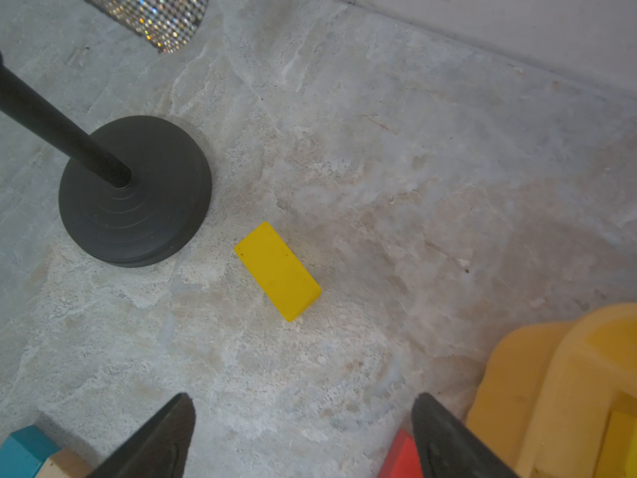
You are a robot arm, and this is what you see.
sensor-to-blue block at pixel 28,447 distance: 16.5 centimeters
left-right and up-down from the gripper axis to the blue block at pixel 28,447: 17.1 centimeters to the left and 8.8 centimeters down
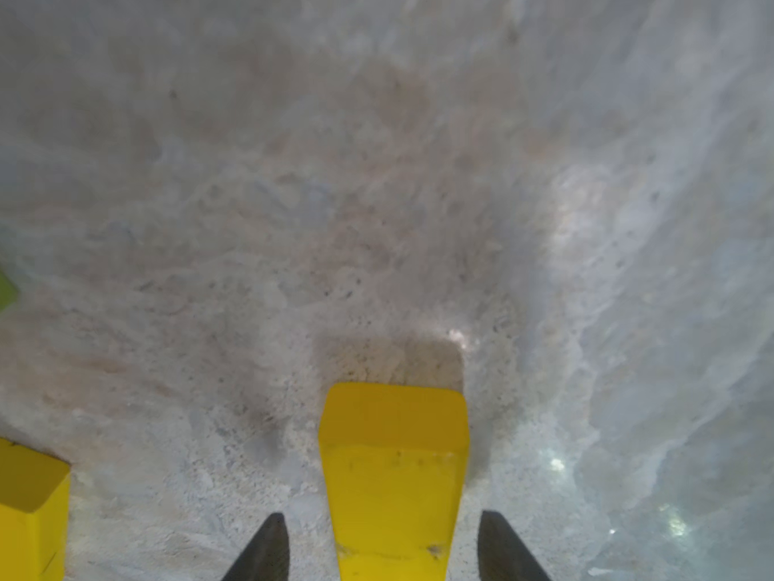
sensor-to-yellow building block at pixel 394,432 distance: 7.5 centimeters
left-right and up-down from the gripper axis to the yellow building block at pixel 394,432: 0.1 centimeters to the right and 3.4 centimeters up
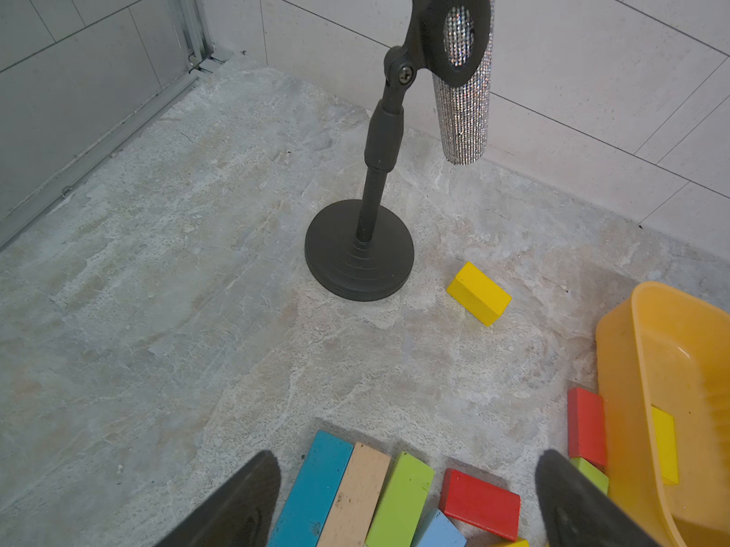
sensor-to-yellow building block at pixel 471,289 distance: 29.8 centimeters
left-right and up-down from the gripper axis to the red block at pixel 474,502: 4.8 centimeters to the right and 14.8 centimeters down
